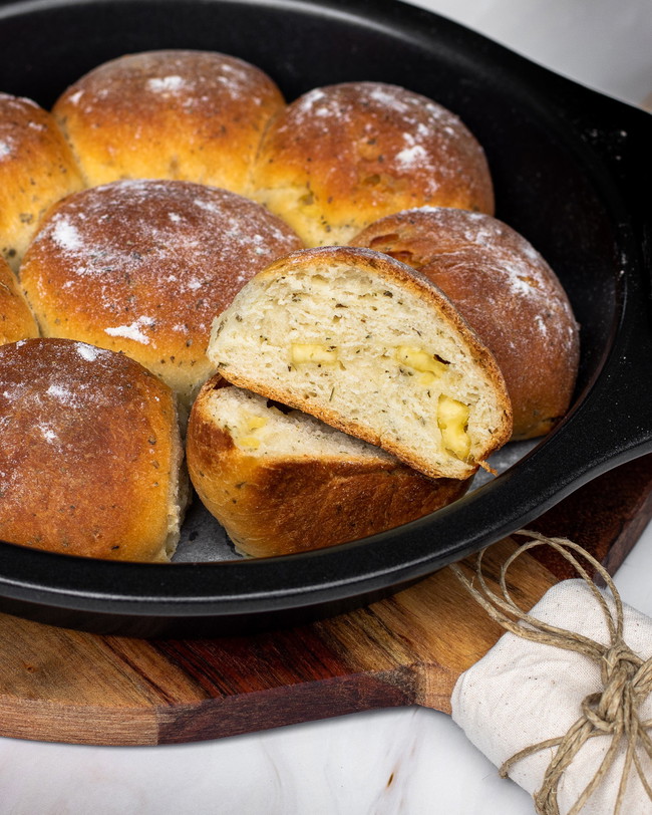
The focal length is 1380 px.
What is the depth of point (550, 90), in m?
0.532
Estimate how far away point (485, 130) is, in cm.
55.0
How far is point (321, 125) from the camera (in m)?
0.499
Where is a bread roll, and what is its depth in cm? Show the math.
Location: (367, 355)
Endpoints: (241, 292), (509, 428)
Size in the image = √((509 - 241)² + (428 - 292)²) = 301 px
Physical size ≈ 8.3 cm
Distance = focal length · physical size / size in the image = 1380 · 8.3 / 301 = 38.1 cm
